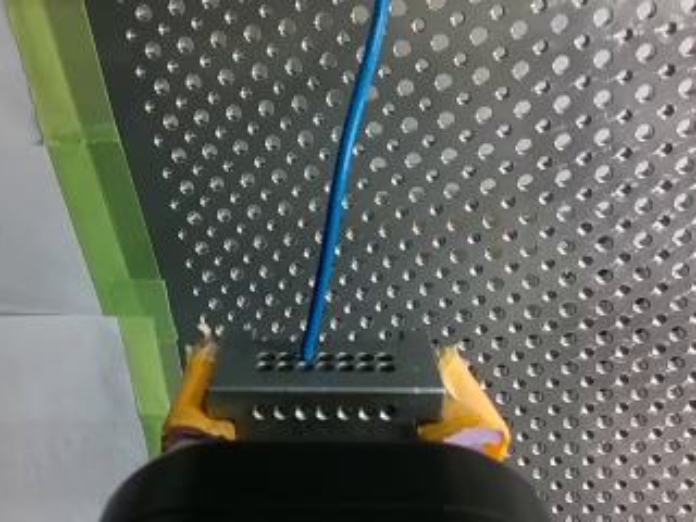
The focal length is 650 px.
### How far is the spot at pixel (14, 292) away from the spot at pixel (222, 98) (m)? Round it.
They're about 0.21 m apart.

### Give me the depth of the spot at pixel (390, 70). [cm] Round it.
The camera is 36 cm from the spot at pixel (390, 70).

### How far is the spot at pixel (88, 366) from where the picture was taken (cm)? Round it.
About 47 cm.

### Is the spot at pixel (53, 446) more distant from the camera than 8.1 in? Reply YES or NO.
YES

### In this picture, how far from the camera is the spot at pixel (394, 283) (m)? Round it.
The spot at pixel (394, 283) sits about 0.41 m away.

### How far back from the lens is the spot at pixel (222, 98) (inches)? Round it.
Roughly 15 in from the viewpoint.

